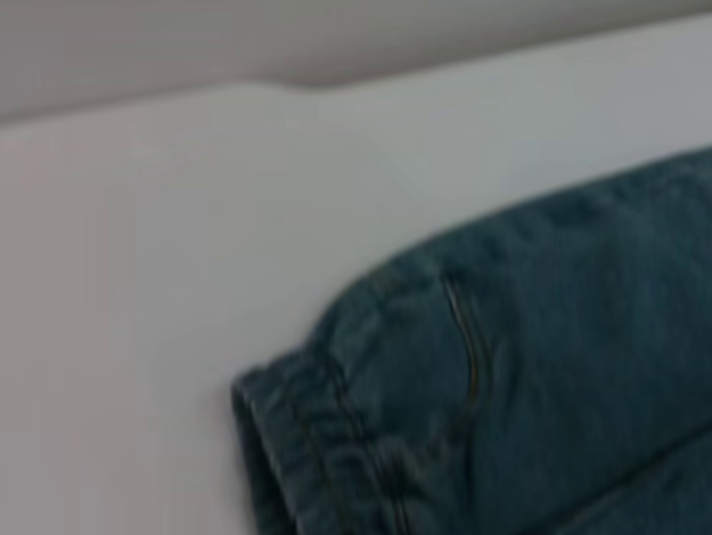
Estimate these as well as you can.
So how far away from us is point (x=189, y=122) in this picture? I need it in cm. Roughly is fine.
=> Roughly 42 cm.
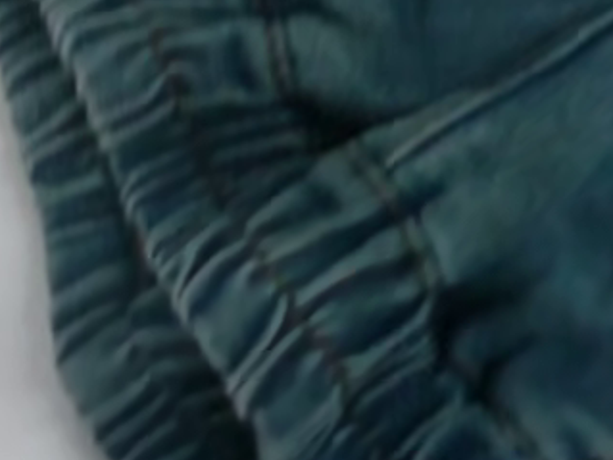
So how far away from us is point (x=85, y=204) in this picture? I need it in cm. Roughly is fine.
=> Roughly 23 cm.
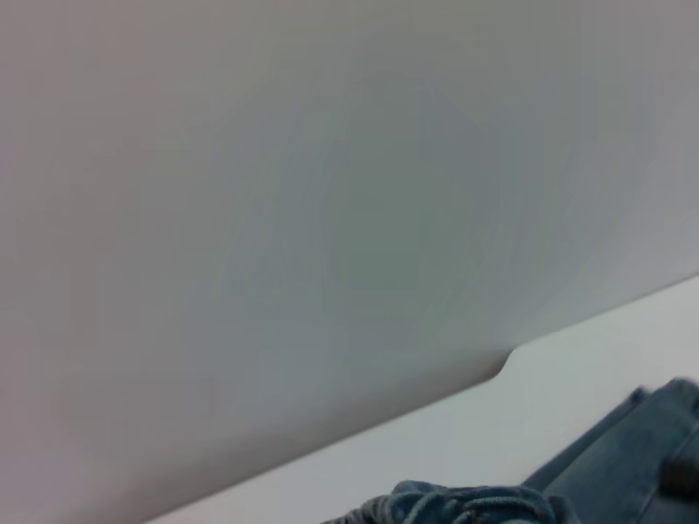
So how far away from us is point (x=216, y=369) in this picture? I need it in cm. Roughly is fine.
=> Roughly 44 cm.
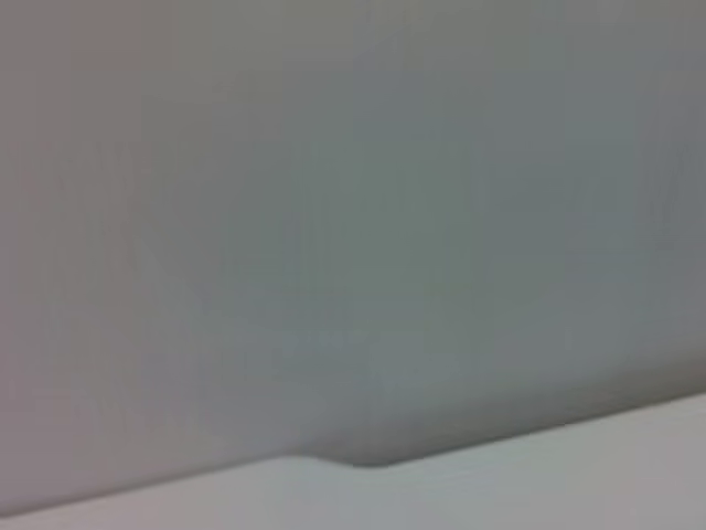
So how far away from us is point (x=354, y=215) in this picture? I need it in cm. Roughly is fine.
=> Roughly 31 cm.
